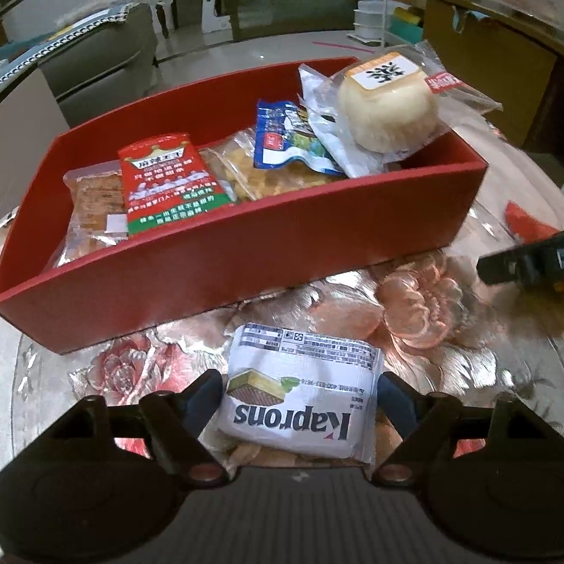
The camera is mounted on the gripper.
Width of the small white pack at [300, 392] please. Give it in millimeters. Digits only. 66
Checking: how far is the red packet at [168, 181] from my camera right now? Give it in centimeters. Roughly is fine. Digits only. 18
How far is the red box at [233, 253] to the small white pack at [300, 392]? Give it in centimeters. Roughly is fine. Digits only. 7
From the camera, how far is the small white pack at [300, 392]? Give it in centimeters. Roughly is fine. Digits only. 14
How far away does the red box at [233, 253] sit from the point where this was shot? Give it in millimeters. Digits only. 145
